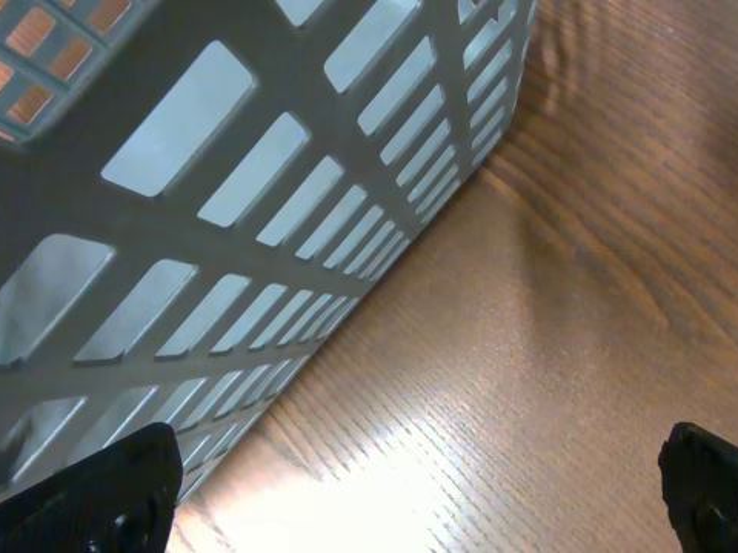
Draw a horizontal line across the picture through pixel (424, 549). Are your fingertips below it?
No.
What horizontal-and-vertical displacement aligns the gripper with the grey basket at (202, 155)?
Left: 1.4 inches, up: 2.1 inches.
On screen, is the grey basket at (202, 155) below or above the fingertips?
Above.
